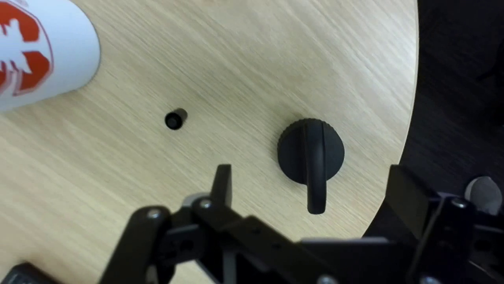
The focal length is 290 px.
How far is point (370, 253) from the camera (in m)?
0.090
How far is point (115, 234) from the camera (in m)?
0.379
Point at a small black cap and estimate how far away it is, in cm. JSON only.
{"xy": [175, 119], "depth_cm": 28.5}
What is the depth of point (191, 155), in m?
0.329
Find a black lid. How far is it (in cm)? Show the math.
Pixel: (292, 155)
Edges: (290, 179), (343, 144)
Span in the image = sqrt((343 - 290)**2 + (179 - 144)**2) = 64 px
True span ~ 6.7 cm
Depth = focal length * true span / span in the image = 290 * 6.7 / 64 = 30.4 cm
